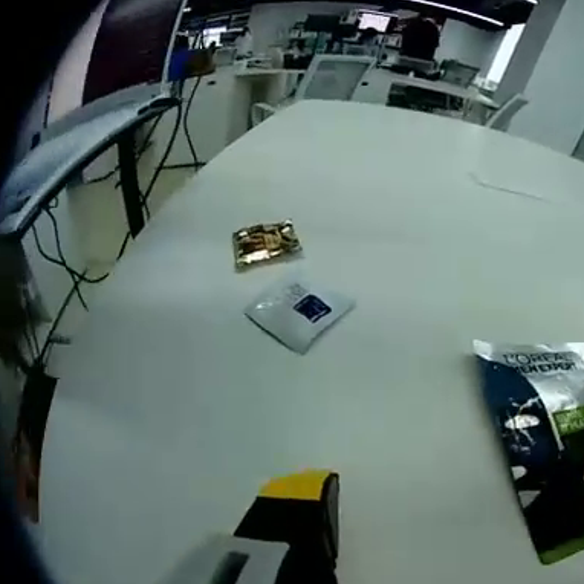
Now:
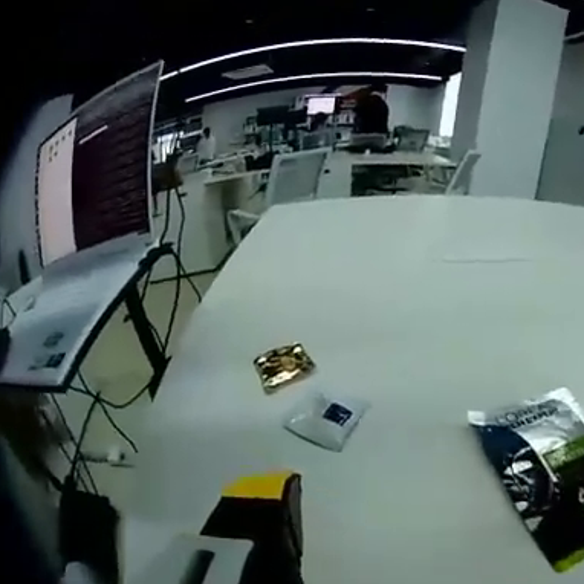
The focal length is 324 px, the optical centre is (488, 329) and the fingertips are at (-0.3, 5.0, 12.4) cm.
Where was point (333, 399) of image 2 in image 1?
[311, 290]
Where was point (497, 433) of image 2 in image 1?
[504, 374]
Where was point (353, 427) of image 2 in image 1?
[328, 327]
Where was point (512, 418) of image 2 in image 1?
[524, 360]
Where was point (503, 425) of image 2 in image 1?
[512, 366]
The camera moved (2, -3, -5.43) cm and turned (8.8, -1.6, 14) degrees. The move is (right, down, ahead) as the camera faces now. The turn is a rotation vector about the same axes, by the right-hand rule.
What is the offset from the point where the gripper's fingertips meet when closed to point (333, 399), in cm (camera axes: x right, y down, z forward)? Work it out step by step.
In image 1: (311, 290)
Lens distortion: too large to triangulate
Estimated depth ≈ 28.1 cm
Right of the camera ≈ -14.9 cm
Down from the camera ≈ 6.7 cm
Offset = (right, down, depth) - fingertips = (-14.9, 6.7, 28.1) - (-0.3, 5.0, 12.4) = (-14.6, 1.7, 15.7) cm
If I closed now, would that point be between the fingertips? no
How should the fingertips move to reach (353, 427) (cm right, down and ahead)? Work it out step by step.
In image 1: (328, 327)
Lens distortion: too large to triangulate
Estimated depth ≈ 26.0 cm
Right of the camera ≈ -11.9 cm
Down from the camera ≈ 8.7 cm
Offset = (right, down, depth) - fingertips = (-11.9, 8.7, 26.0) - (-0.3, 5.0, 12.4) = (-11.6, 3.7, 13.6) cm
If I closed now, would that point be between the fingertips? no
